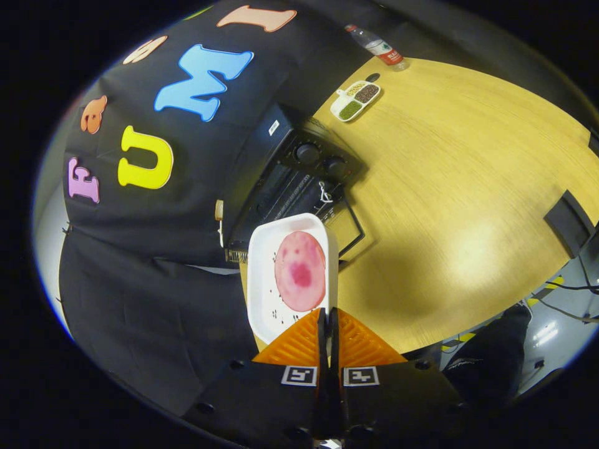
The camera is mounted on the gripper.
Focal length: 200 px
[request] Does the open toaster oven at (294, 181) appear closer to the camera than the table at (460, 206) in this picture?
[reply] nope
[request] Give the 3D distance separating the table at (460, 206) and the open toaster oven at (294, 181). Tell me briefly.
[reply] roughly 28.6 cm
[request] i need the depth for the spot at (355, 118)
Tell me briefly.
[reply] About 47.4 cm from the camera.
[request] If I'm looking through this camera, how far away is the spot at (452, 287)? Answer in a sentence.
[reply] That's 18.6 cm.
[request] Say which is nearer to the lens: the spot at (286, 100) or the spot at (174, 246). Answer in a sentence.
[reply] The spot at (286, 100) is nearer.
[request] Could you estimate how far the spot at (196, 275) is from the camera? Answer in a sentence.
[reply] It's roughly 88.3 cm from the lens.
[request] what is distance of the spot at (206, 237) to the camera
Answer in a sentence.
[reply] I'd say 97.6 cm.
